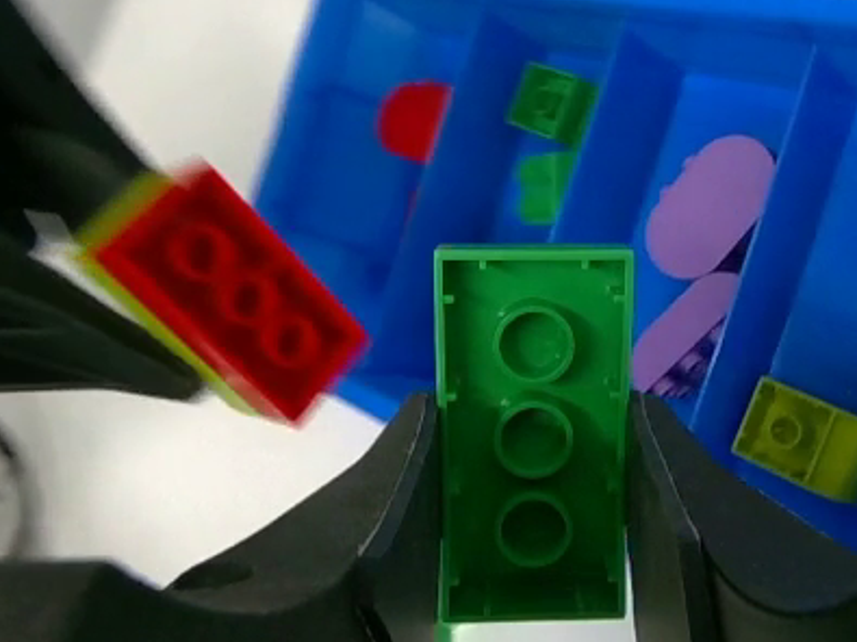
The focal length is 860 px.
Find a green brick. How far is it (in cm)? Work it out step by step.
Location: (810, 441)
Edge pixels: (793, 480), (826, 402)
Size in the image = sqrt((826 - 793)^2 + (480 - 402)^2) = 85 px
Real size ≈ 3.1 cm
Distance = focal length * real size / size in the image = 860 * 3.1 / 85 = 31.4 cm
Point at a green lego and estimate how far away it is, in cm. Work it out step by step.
Location: (534, 319)
Edge pixels: (534, 248), (534, 619)
Size in the image = 619 - 248 = 371 px
Real size ≈ 5.6 cm
Distance = focal length * real size / size in the image = 860 * 5.6 / 371 = 13.0 cm
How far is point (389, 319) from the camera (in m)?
0.400
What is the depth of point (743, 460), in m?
0.339
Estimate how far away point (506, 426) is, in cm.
13.2
